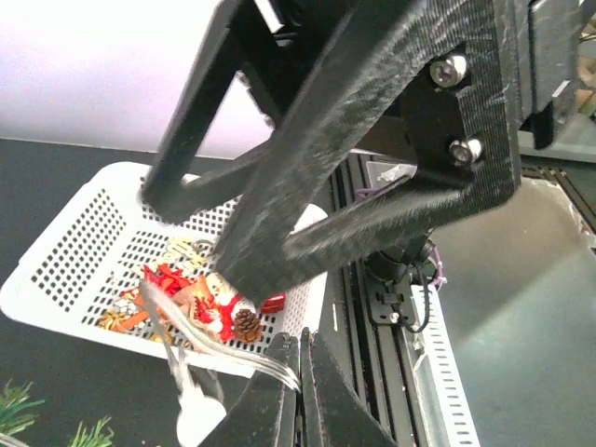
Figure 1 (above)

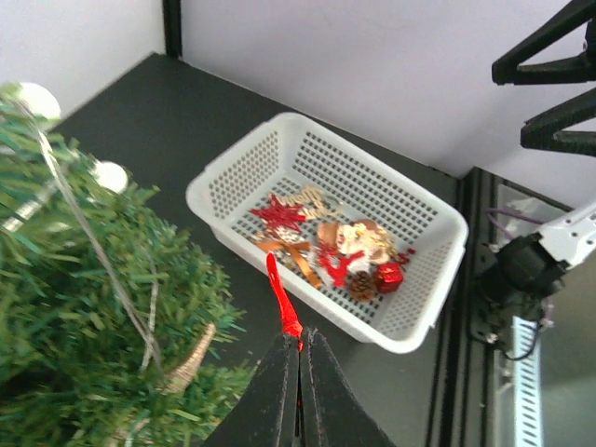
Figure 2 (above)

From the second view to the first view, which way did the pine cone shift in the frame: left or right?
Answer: left
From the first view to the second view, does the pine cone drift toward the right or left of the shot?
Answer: right
